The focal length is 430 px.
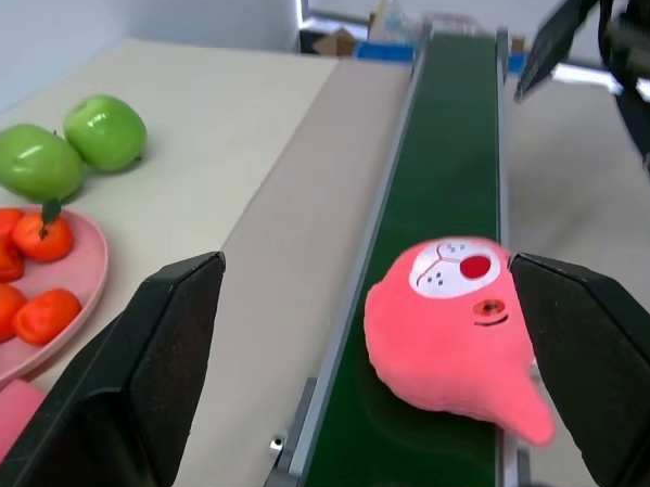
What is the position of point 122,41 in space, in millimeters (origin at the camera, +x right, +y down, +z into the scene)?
(-337, -335, 702)

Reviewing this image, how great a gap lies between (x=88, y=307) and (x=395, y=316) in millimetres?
221

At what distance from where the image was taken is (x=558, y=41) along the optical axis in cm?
22.8

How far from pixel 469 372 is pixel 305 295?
0.571 feet

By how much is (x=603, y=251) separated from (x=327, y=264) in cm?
23.3

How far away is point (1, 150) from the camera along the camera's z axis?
364 millimetres

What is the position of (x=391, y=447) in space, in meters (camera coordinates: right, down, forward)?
(0.029, 0.090, 0.187)

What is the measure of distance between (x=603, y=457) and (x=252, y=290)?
0.936 ft

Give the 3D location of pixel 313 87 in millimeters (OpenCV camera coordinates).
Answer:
(-16, -213, 579)

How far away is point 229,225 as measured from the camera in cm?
38.9

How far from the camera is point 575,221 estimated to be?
37.8 centimetres

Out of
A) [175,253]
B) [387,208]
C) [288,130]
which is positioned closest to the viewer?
[387,208]

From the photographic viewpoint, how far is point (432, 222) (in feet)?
0.923

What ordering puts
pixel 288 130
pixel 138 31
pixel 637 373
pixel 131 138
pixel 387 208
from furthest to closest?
pixel 138 31, pixel 288 130, pixel 131 138, pixel 387 208, pixel 637 373

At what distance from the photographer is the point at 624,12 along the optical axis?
0.691 ft

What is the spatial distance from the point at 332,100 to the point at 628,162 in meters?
0.342

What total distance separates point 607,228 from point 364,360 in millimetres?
286

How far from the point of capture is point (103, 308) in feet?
1.067

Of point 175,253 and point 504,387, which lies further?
point 175,253

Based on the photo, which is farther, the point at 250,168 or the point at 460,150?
the point at 250,168

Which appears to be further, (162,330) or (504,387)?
(504,387)

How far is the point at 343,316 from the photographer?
235 millimetres

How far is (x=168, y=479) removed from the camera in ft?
0.231
